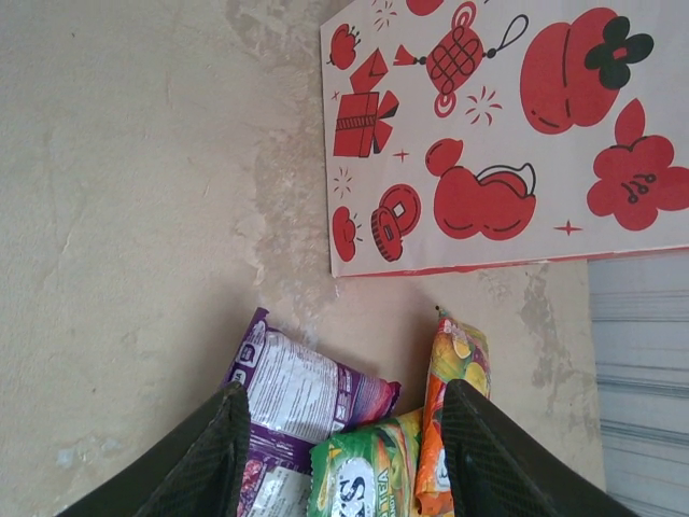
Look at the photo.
Point <387, 444> appears at a camera distance of 296 millimeters.
As far as I can tell, the purple packet near <303, 393> is 263 millimeters from the camera.
Point <183, 315> lies at roughly 252 millimeters from the camera.
